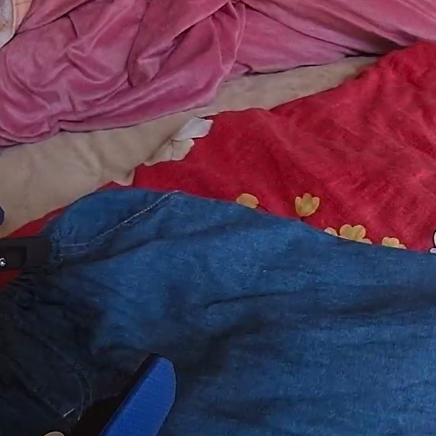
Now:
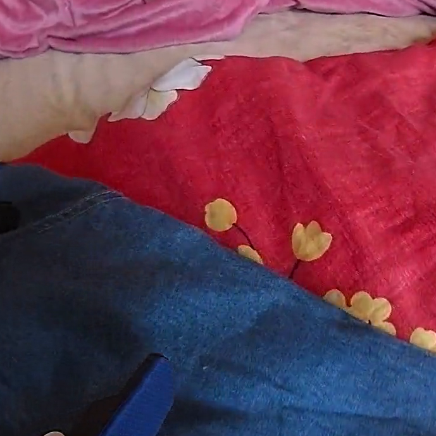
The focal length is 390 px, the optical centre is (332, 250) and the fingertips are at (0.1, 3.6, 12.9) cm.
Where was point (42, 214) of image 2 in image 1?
[130, 216]
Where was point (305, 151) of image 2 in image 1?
[291, 156]
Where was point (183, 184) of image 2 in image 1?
[216, 191]
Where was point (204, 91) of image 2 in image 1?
[212, 136]
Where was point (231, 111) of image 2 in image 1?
[235, 144]
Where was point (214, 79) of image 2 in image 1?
[217, 127]
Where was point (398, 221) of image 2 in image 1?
[357, 184]
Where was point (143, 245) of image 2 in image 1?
[210, 217]
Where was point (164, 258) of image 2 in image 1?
[225, 222]
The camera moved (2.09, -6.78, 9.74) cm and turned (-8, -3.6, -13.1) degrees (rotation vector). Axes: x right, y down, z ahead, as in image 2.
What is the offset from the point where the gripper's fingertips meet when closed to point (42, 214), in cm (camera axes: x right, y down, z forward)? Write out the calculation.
Match in image 1: (130, 216)
Lens distortion: too large to triangulate
Estimated depth ~ 13.7 cm
Right of the camera ~ -12.8 cm
Down from the camera ~ -1.6 cm
From the fingertips = (right, down, depth) - fingertips = (-12.8, -1.6, 13.7) - (0.1, 3.6, 12.9) = (-12.9, -5.2, 0.8) cm
Is that point where the fingertips would close? no
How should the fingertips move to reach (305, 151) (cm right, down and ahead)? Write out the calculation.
Match in image 1: (291, 156)
Lens distortion: small
Without the rotation = (291, 156) rotated by (8, 3.6, 13.1) degrees = (344, 92)
Shift in y = 92 - 151 = -59 px
Pixels from centre = 92 - 250 = -158 px
Depth = (focal length * move down - pixels from centre * move ahead) / shift = (390 * (-6.78) - (-158) * 9.74) / (-59) = (-2644.2 - (-1538.92)) / (-59) = -1105.28 / (-59) = 18.7 cm
Right of the camera = (x - centre x) * depth / focal length = (305 - 332) * 18.7 / 390 = -1.3 cm
Down from the camera = (y - centre y) * depth / focal length = (151 - 250) * 18.7 / 390 = -4.7 cm
From the fingertips = (right, down, depth) - fingertips = (-1.3, -4.7, 18.7) - (0.1, 3.6, 12.9) = (-1.4, -8.3, 5.8) cm
Is that point where the fingertips would close? no
